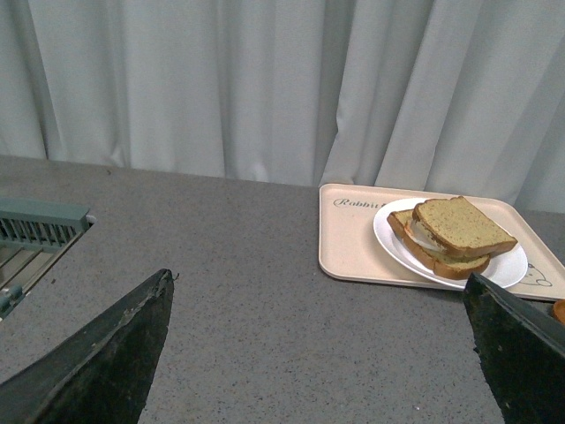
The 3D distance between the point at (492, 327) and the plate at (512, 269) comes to 493 mm.
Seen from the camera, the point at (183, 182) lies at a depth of 711 mm.
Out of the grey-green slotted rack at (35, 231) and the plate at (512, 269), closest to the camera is the plate.
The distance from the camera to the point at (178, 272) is 492 mm.
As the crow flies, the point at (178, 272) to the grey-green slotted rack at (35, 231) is 301 mm.
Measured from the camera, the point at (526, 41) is 538 mm away.
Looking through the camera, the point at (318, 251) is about 549 mm away.
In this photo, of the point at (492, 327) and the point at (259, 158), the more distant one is the point at (259, 158).
